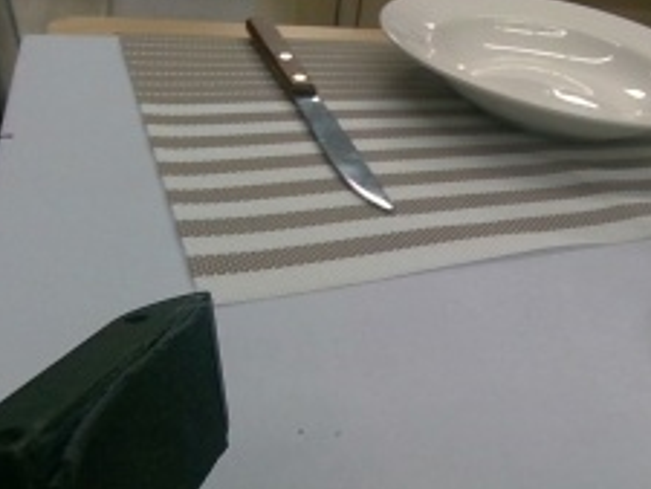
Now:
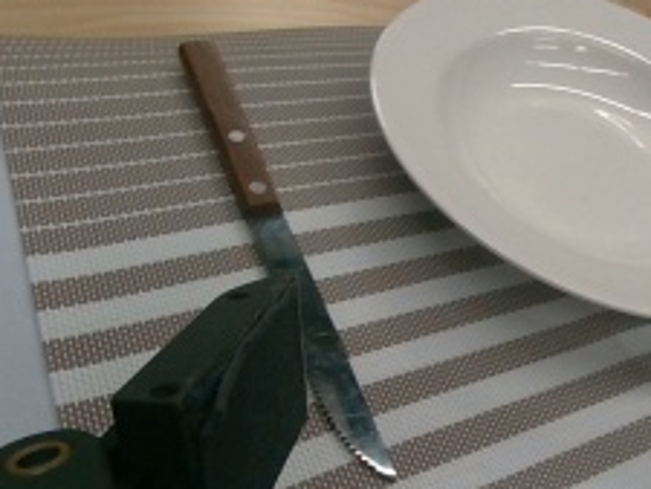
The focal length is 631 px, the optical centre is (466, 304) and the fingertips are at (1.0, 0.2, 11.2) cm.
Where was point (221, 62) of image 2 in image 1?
[277, 27]
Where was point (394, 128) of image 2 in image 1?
[400, 39]
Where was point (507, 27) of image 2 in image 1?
[480, 13]
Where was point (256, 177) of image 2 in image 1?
[298, 73]
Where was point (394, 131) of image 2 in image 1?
[400, 40]
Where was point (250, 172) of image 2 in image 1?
[294, 70]
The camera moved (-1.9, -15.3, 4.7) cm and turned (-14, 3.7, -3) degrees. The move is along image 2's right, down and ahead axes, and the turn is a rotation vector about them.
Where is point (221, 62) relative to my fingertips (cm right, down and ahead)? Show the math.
In image 1: (277, 27)
Lens distortion: small
Without the rotation = (277, 27) rotated by (14, -3.7, 3) degrees = (219, -207)
Parallax in y = -207 - 62 = -269 px
Pixels from centre = -207 - 304 = -511 px
Depth = (focal length * move down - pixels from centre * move ahead) / parallax = (631 * (-15.3) - (-511) * 4.7) / (-269) = (-9654.3 - (-2401.7)) / (-269) = -7252.6 / (-269) = 27.0 cm
Right of the camera: about -10.6 cm
Down from the camera: about -10.5 cm
Offset = (right, down, depth) - fingertips = (-10.6, -10.5, 27.0) - (1.0, 0.2, 11.2) = (-11.6, -10.7, 15.8) cm
Between the fingers? no
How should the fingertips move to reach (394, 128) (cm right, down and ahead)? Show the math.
In image 1: (400, 39)
Lens distortion: small
Without the rotation = (400, 39) rotated by (14, -3.7, 3) degrees = (366, -176)
Parallax in y = -176 - 128 = -304 px
Pixels from centre = -176 - 304 = -480 px
Depth = (focal length * move down - pixels from centre * move ahead) / parallax = (631 * (-15.3) - (-480) * 4.7) / (-304) = (-9654.3 - (-2256)) / (-304) = -7398.3 / (-304) = 24.3 cm
Right of the camera = (x - centre x) * depth / focal length = (394 - 466) * 24.3 / 631 = -2.8 cm
Down from the camera = (y - centre y) * depth / focal length = (128 - 304) * 24.3 / 631 = -6.8 cm
Offset = (right, down, depth) - fingertips = (-2.8, -6.8, 24.3) - (1.0, 0.2, 11.2) = (-3.8, -7.0, 13.1) cm
Between the fingers? no
